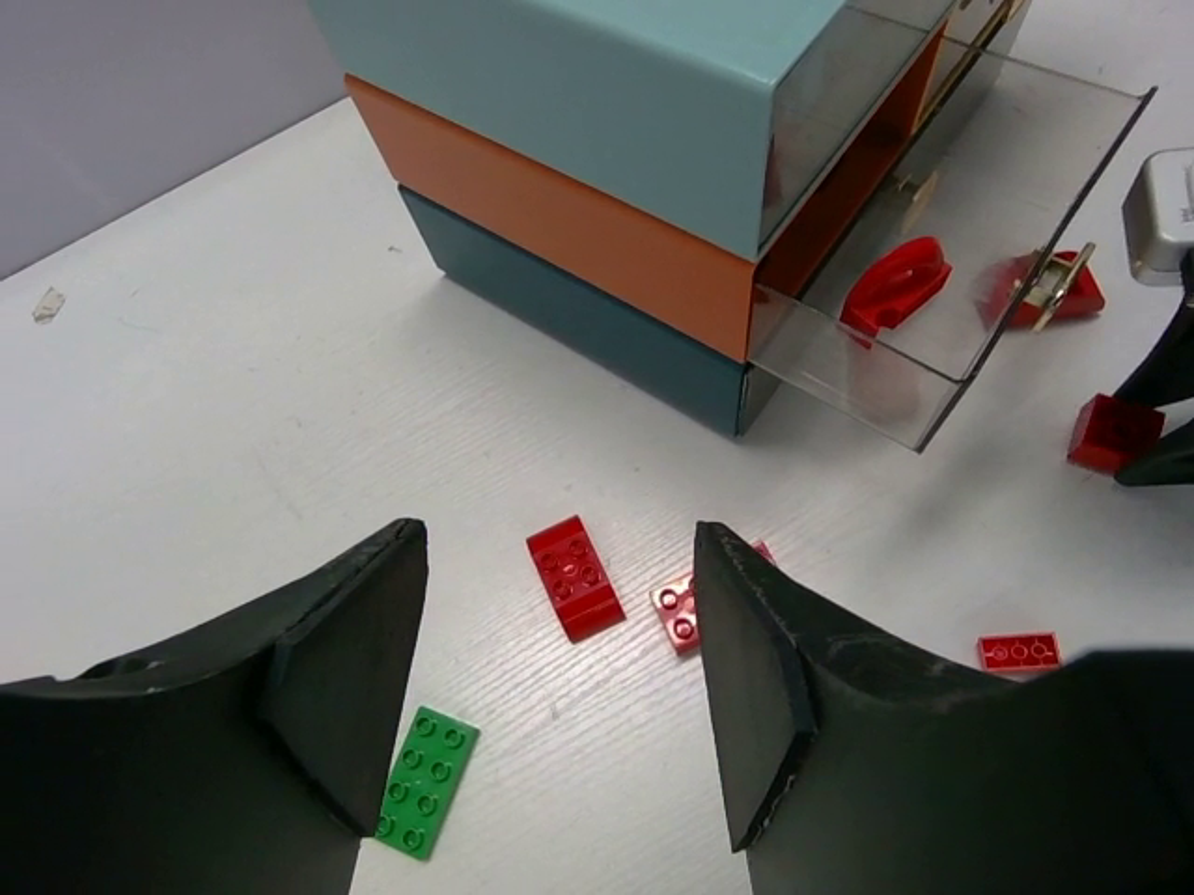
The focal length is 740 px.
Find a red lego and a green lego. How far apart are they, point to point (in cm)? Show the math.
Red lego: at (579, 586), depth ≈ 37.6 cm
Green lego: at (430, 769), depth ≈ 35.5 cm
Gap across the image ≈ 11.2 cm
Depth gap = 37.6 - 35.5 = 2.1 cm
Straight-line distance = sqrt(gap across the image^2 + depth gap^2) = sqrt(11.2^2 + 2.1^2) = 11.4 cm
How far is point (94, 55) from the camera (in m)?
0.48
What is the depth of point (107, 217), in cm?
56.1
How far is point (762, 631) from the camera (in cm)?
9.0
